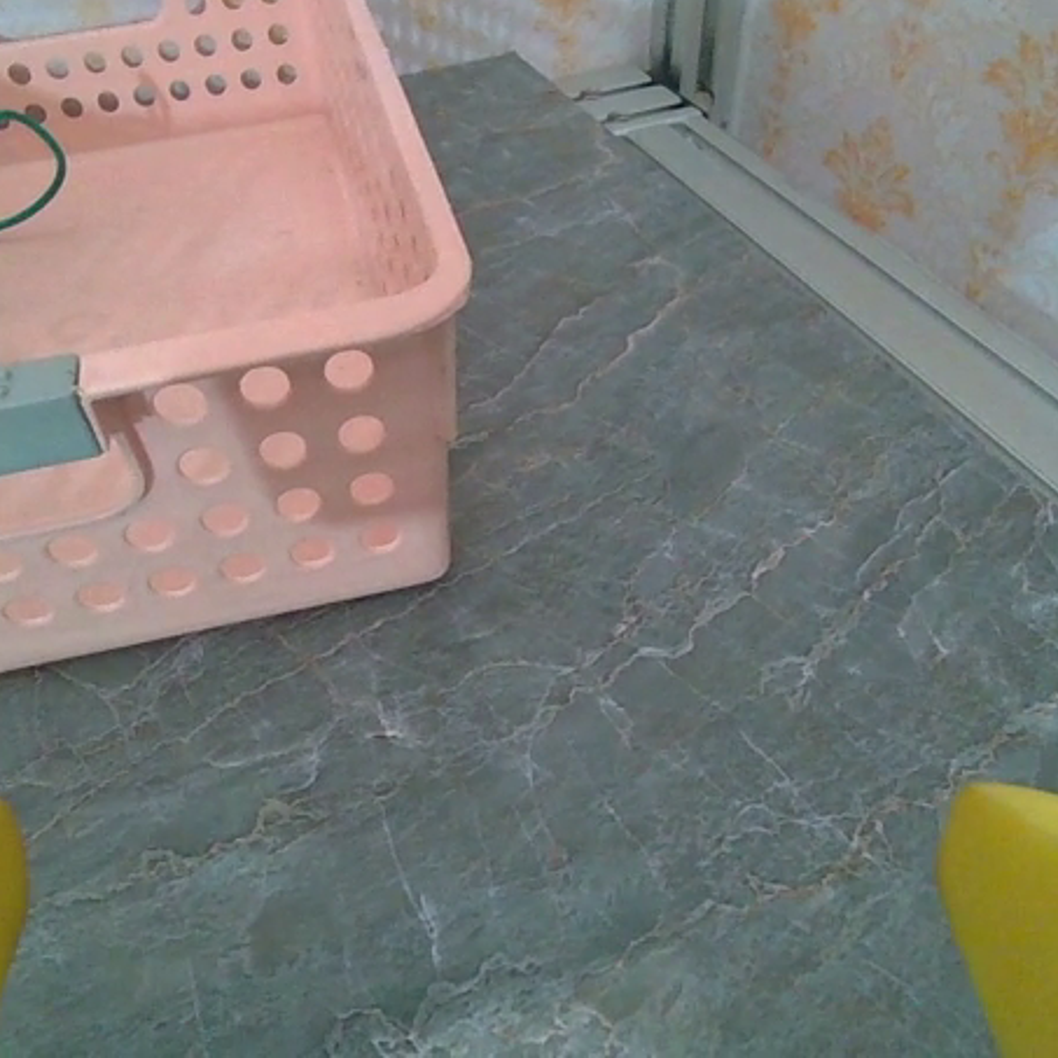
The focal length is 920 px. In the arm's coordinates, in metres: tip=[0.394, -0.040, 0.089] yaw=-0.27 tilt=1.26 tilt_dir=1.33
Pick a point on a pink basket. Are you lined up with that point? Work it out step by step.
Pink basket: at (244, 265)
Spot straight below the gripper: (511, 1044)
Error right in the image ~ -0.084 m
Error up in the image ~ 0.232 m
Image right, in the arm's axes = (cos(yaw), sin(yaw)) = (cos(-0.27), sin(-0.27)) = (0.964, -0.267)
Image up, in the arm's axes = (-sin(yaw), cos(yaw)) = (0.267, 0.964)
Move = error right * image right + error up * image up = -0.084 * (0.964, -0.267) + 0.232 * (0.267, 0.964) = (-0.019, 0.246) m
Goal = tip + move = (0.394, -0.040) + (-0.019, 0.246) = (0.375, 0.206) m
Distance to move = sqrt((-0.019)**2 + 0.246**2) = 0.247 m
Lined up (within 0.02 m)? 0.247 >= 0.02, so no
